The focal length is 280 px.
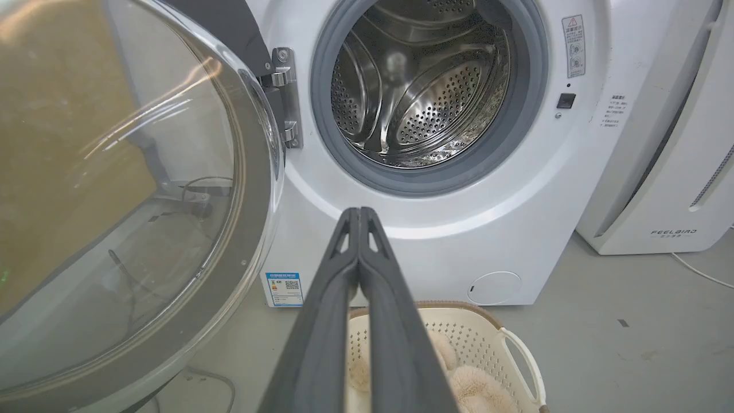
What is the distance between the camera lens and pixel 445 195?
487 mm

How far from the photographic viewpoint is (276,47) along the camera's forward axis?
364 millimetres

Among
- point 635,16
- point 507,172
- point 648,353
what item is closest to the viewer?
point 635,16

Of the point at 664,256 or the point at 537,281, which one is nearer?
the point at 537,281

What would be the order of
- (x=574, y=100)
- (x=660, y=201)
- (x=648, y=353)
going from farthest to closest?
(x=660, y=201), (x=648, y=353), (x=574, y=100)

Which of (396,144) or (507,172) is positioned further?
(396,144)

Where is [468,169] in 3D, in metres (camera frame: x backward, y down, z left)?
(-0.464, -0.049, -0.173)

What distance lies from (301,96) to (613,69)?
42.7 cm

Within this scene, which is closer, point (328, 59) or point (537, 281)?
point (328, 59)

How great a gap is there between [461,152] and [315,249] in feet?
1.049

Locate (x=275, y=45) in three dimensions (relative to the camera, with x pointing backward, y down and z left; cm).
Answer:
(-36.3, -20.2, 11.6)

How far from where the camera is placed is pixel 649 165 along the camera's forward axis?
0.646 m

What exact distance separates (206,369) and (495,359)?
1.762ft

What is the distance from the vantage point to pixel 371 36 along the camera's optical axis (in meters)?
0.672

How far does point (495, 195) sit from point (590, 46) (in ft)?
0.814

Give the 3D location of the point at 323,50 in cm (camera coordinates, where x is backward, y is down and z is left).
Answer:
(-36.7, -19.7, 5.4)

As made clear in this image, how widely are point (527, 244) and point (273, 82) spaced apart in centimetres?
51.5

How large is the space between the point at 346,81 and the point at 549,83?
1.577 ft

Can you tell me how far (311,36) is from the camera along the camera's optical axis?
36.0 cm

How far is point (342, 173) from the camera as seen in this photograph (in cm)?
46.4

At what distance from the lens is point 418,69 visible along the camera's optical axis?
70.4 cm

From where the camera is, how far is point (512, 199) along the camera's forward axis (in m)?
0.483

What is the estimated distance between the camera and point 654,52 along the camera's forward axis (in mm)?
346
